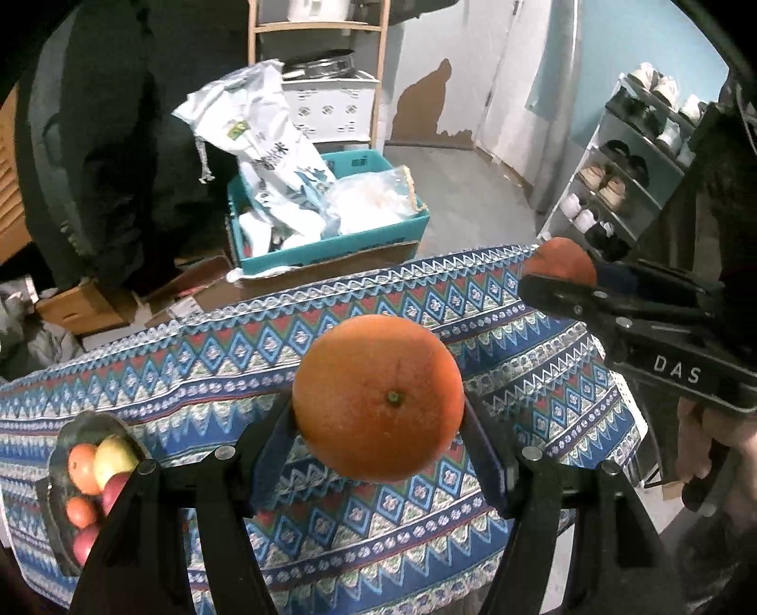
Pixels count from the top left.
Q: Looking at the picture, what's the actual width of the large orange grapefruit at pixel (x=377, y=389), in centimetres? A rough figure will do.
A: 6 centimetres
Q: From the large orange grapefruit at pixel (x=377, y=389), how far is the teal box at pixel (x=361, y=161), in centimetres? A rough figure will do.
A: 67 centimetres
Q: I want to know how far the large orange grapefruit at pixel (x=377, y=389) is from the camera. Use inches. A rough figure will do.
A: 3 inches
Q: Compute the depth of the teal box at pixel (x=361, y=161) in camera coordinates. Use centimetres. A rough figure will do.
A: 62 centimetres
